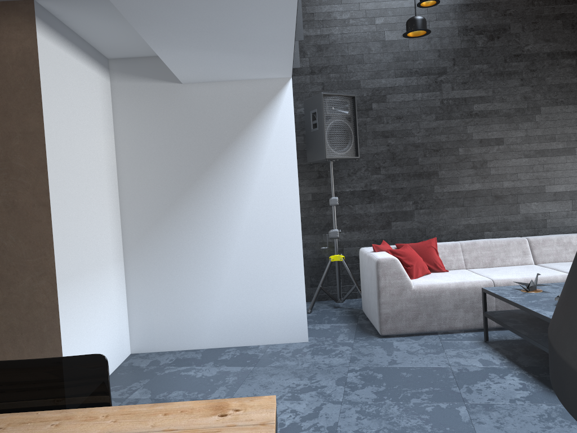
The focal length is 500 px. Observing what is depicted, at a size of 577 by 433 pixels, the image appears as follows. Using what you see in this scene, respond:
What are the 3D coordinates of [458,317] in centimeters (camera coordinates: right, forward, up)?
(144, 421, -86)

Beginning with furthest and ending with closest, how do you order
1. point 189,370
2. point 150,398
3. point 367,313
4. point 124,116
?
1. point 367,313
2. point 124,116
3. point 189,370
4. point 150,398

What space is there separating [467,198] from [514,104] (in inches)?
48.2

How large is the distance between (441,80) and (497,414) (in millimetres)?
4139

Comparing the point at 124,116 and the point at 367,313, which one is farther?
the point at 367,313

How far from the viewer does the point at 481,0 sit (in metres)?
5.78

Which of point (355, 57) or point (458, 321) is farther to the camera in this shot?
point (355, 57)

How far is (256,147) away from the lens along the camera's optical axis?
166 inches

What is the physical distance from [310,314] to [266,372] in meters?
1.73

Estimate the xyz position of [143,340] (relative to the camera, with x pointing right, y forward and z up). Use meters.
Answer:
(-1.23, 4.25, -1.06)

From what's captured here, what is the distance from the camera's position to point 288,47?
11.0ft

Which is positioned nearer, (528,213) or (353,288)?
(353,288)

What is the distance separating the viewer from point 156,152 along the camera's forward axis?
4199 millimetres

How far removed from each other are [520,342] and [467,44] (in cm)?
354

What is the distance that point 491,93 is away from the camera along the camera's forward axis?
5823mm

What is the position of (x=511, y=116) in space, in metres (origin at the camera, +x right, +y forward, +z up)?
(2.61, 5.84, 1.16)

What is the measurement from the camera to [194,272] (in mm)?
4235

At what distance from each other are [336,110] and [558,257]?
8.64 ft

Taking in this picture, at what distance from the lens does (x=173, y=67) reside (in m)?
3.66

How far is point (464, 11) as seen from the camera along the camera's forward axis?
19.0ft

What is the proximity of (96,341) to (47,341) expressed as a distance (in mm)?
564

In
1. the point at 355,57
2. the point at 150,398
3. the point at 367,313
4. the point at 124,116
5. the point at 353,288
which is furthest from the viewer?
the point at 355,57

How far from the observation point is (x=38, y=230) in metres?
2.96
